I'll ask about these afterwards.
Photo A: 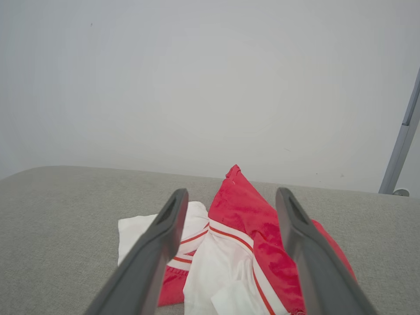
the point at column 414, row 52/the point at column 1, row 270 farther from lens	point at column 414, row 52
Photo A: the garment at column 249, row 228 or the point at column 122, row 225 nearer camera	garment at column 249, row 228
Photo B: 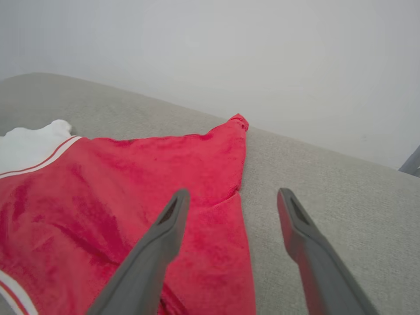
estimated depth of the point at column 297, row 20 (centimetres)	37.6
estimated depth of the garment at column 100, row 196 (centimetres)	26.3
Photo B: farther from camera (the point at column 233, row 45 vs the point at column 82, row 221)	point at column 233, row 45
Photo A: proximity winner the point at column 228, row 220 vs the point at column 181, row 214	point at column 181, row 214
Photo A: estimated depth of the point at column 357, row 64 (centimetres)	43.5
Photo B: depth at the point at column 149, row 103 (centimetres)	46.2
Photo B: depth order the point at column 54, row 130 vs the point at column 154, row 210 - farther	point at column 54, row 130
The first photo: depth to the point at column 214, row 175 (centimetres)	64.7
